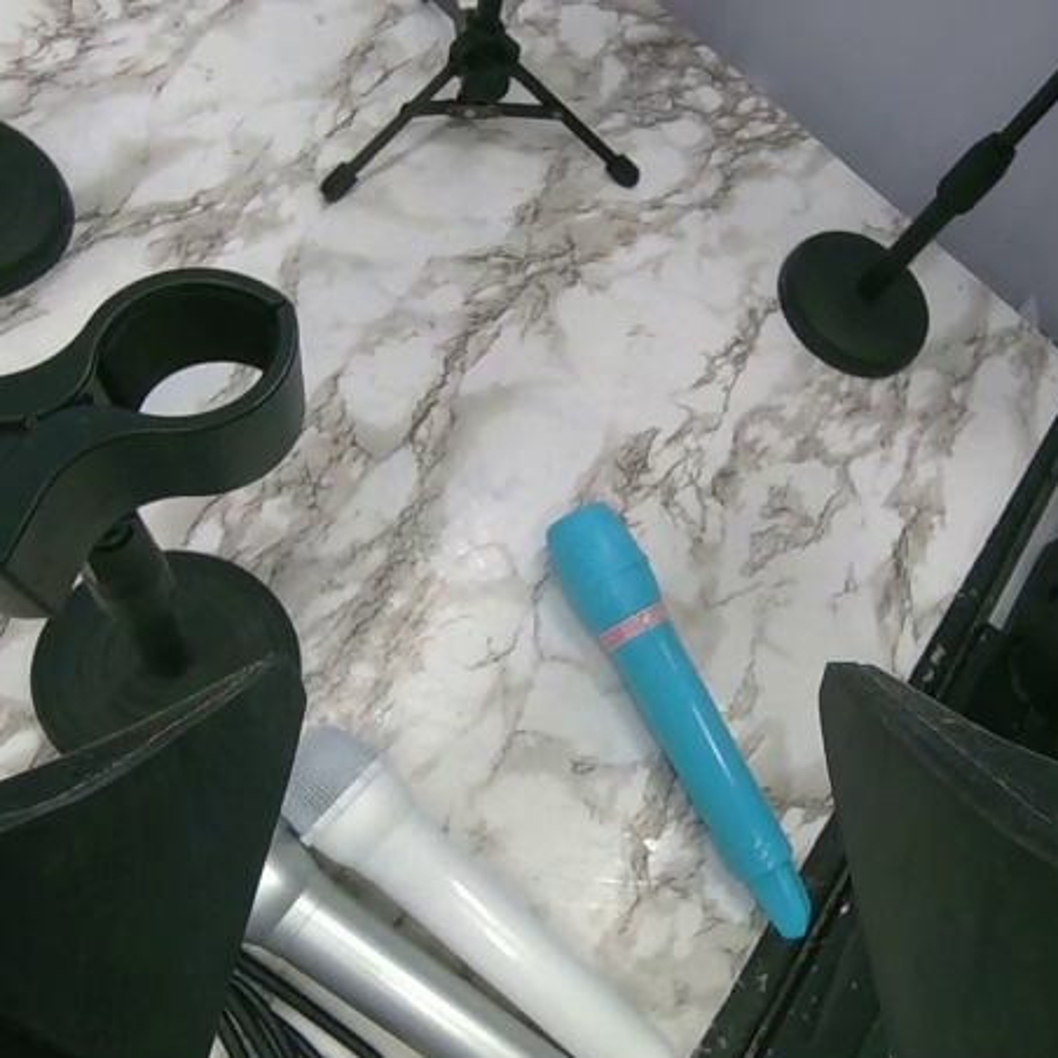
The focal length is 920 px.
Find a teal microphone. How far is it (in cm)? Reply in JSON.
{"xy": [602, 567], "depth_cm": 45.4}
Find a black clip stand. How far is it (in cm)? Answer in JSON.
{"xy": [850, 293], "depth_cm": 61.1}
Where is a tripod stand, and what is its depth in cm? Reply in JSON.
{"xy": [483, 64], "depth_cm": 52.1}
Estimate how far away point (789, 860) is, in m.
0.448
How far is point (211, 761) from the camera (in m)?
0.114
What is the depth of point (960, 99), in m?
0.636
